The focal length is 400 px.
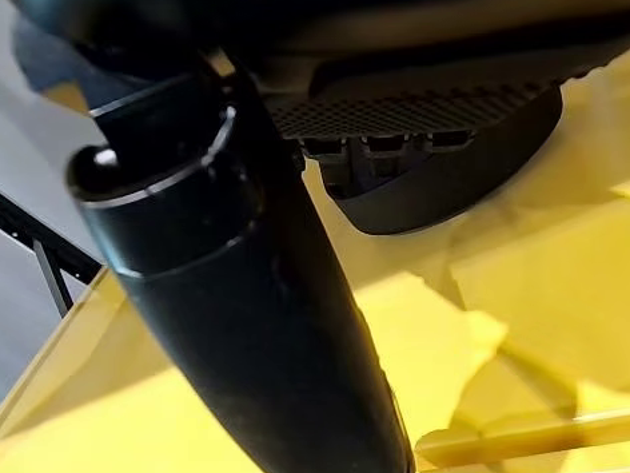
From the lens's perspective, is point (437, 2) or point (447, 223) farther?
point (447, 223)

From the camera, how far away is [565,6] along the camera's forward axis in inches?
1.94

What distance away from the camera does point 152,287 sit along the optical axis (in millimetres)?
64

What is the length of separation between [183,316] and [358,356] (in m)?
0.04

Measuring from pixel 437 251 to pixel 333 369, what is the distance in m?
0.17

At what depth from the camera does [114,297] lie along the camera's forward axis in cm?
65.7

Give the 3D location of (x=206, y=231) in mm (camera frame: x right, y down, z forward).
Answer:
(-16, -1, 61)

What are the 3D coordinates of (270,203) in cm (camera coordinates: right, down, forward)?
(-0.7, -0.5, 6.5)

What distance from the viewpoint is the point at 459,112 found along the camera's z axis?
0.243 ft

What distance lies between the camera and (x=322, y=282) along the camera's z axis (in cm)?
7.4

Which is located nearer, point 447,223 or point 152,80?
point 152,80

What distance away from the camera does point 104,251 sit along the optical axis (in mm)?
65

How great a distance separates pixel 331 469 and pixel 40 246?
854 millimetres

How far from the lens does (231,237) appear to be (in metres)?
0.06

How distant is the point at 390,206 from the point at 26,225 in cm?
76.9

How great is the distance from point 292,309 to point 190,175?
0.089ft

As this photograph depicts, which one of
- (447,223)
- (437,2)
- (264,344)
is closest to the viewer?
(437,2)

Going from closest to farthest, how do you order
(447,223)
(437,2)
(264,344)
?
(437,2), (264,344), (447,223)

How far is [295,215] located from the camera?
0.226 feet

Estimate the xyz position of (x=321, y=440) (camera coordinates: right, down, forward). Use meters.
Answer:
(0.001, 0.044, 0.082)

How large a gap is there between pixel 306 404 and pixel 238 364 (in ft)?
0.06

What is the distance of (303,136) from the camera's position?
3.44 inches
